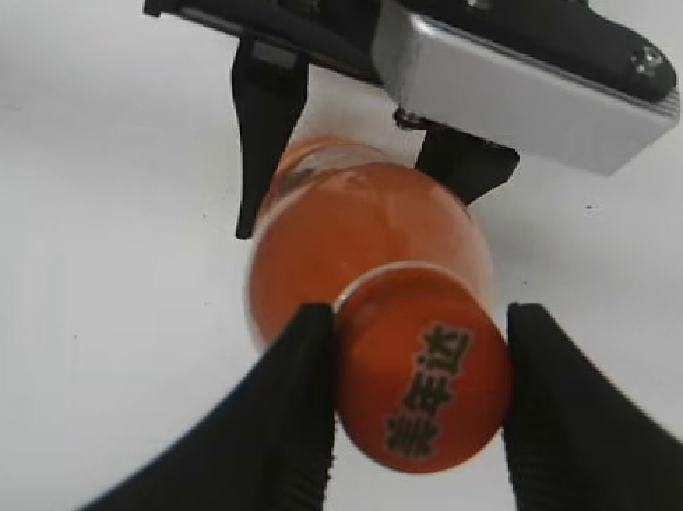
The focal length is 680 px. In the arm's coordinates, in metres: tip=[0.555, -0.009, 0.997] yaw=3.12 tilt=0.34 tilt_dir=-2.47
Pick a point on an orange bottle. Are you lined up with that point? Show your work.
Orange bottle: pixel (359, 233)
Going straight down, the gripper lands at: (422, 360)
Gap right in the image ≈ -0.005 m
Gap up in the image ≈ 0.018 m
Image right, in the arm's axes = (cos(yaw), sin(yaw)) = (cos(3.12), sin(3.12)) = (-1.000, 0.022)
Image up, in the arm's axes = (-sin(yaw), cos(yaw)) = (-0.022, -1.000)
Move = gap right × image right + gap up × image up = -0.005 × (-1.000, 0.022) + 0.018 × (-0.022, -1.000) = (0.005, -0.018) m
New position = tip + move = (0.555, -0.009) + (0.005, -0.018) = (0.560, -0.027) m
Length of the move = √(0.005² + (-0.018)²) = 0.019 m
Lined up (within 0.02 m)? 0.019 < 0.02, so yes
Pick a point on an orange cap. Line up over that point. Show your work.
Orange cap: pixel (423, 374)
Going straight down, the gripper lands at: (422, 360)
Gap right in the image ≈ -0.004 m
Gap up in the image ≈ 0.005 m (as if seen from straight overhead; perspective puts the point's pixel below the landing spot)
Image right, in the arm's axes = (cos(yaw), sin(yaw)) = (cos(3.12), sin(3.12)) = (-1.000, 0.022)
Image up, in the arm's axes = (-sin(yaw), cos(yaw)) = (-0.022, -1.000)
Move = gap right × image right + gap up × image up = -0.004 × (-1.000, 0.022) + 0.005 × (-0.022, -1.000) = (0.004, -0.005) m
New position = tip + move = (0.555, -0.009) + (0.004, -0.005) = (0.559, -0.014) m
Length of the move = √(0.004² + (-0.005)²) = 0.006 m
Lined up before the move (within 0.02 m)? 0.006 < 0.02, so yes
